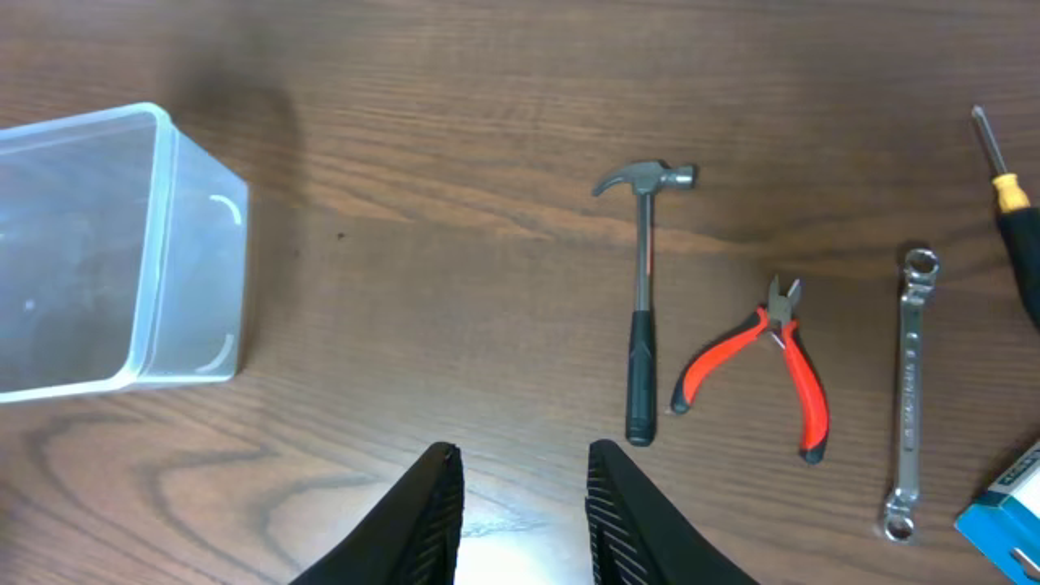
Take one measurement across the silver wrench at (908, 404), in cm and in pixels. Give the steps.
Actual size ≈ 16.8 cm
Opposite edges: (897, 542), (922, 249)
Apparent size = √((922 − 897)² + (542 − 249)²) = 294 px
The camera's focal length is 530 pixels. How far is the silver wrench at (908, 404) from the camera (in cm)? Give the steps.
Depth = focal length × actual size / apparent size = 530 × 16.8 / 294 = 30.3 cm
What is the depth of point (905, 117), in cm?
33.9
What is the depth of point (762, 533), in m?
0.298
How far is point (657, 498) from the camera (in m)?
0.070
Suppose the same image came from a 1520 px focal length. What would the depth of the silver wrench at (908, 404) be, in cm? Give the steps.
Depth = focal length × actual size / apparent size = 1520 × 16.8 / 294 = 86.9 cm
